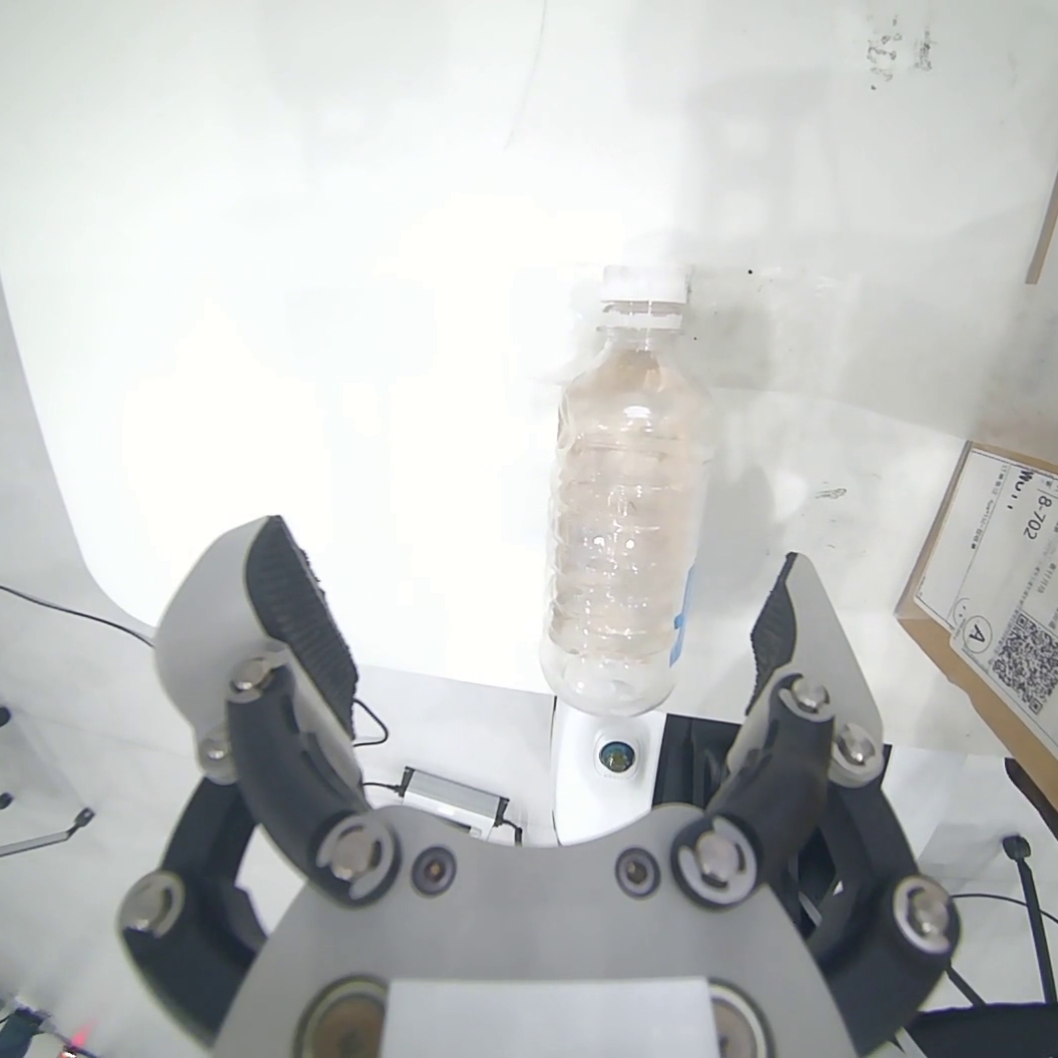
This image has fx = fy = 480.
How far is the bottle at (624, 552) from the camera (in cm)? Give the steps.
Real size ~ 17.4 cm
Edge pixels: (609, 715), (651, 268)
Apparent size = sqrt((651 - 609)**2 + (715 - 268)**2) = 449 px
Distance = focal length * real size / apparent size = 480 * 17.4 / 449 = 18.6 cm
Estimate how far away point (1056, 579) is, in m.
0.158
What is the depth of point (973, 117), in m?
0.153
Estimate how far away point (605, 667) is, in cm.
20.0
